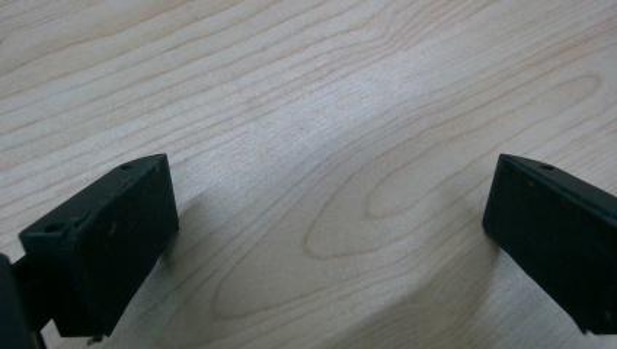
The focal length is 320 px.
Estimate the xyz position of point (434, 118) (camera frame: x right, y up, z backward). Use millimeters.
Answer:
(44, 20, -110)

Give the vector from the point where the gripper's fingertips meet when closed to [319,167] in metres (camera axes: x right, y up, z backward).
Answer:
(-0.001, -0.002, 0.005)

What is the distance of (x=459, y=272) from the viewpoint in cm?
9.1

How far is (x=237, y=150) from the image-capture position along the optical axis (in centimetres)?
10.5

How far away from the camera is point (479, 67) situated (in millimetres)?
119

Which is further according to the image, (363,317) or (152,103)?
(152,103)

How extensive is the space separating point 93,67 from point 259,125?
6.8cm

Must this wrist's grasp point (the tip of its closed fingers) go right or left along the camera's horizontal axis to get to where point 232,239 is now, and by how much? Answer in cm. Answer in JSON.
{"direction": "left", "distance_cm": 2.7}

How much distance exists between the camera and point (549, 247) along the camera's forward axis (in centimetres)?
6.7

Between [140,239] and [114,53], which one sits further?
[114,53]

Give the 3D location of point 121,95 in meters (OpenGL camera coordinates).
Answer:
(-0.067, 0.028, -0.112)

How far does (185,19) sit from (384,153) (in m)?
0.10

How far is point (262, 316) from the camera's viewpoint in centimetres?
8.7

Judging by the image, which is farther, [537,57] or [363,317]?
[537,57]

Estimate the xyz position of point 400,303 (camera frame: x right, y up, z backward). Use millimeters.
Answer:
(26, -36, -88)

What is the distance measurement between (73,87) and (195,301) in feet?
0.29

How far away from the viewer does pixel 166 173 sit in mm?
80

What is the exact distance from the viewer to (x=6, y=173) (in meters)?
0.10

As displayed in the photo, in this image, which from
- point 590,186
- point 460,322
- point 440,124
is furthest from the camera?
point 440,124

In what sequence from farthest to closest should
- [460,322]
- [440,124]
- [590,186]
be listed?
[440,124] > [460,322] > [590,186]

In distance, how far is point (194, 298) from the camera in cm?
8.8

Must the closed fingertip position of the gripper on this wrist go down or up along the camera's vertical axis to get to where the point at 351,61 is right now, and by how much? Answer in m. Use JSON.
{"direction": "up", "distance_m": 0.038}

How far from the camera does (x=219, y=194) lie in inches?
3.91

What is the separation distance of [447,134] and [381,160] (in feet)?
0.08

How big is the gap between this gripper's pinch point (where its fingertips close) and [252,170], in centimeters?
2.4

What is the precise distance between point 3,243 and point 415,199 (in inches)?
4.89

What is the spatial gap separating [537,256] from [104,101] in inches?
5.43
